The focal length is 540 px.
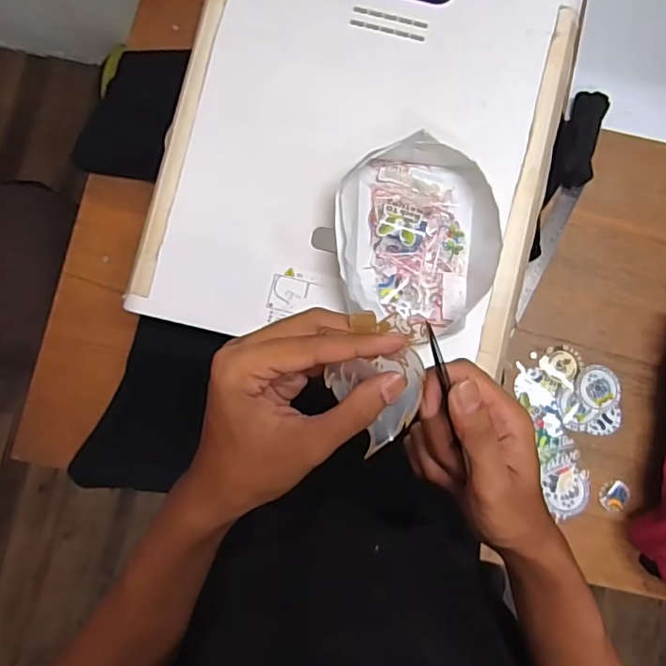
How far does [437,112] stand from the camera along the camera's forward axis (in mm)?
575

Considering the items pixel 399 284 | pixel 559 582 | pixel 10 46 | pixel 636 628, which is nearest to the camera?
pixel 559 582

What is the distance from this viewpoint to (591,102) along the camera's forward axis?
721 millimetres

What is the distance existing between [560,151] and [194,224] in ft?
1.608

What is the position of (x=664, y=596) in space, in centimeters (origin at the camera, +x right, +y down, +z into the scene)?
(43.4, 34.3, 67.1)

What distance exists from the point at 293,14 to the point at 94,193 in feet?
1.158

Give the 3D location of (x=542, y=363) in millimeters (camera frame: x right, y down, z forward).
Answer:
(287, 41, 715)

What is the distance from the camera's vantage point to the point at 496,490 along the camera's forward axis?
0.974 feet

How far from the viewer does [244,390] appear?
0.935ft

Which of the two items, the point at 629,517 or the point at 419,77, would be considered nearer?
the point at 419,77

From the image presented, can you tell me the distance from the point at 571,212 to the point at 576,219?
0.041 ft

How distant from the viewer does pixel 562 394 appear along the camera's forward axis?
2.316ft

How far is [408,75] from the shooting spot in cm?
58.2

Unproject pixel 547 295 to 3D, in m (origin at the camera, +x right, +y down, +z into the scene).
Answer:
(0.295, -0.051, 0.715)

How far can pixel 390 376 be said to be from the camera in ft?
0.967

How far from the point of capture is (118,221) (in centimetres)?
75.2

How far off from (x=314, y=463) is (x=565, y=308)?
541 mm

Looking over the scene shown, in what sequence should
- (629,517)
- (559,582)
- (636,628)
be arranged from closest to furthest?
(559,582) → (629,517) → (636,628)

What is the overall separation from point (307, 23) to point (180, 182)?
0.729ft

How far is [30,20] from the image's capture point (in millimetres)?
1641

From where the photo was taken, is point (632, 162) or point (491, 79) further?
point (632, 162)

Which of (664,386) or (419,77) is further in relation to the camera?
(664,386)

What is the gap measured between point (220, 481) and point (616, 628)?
150.8cm
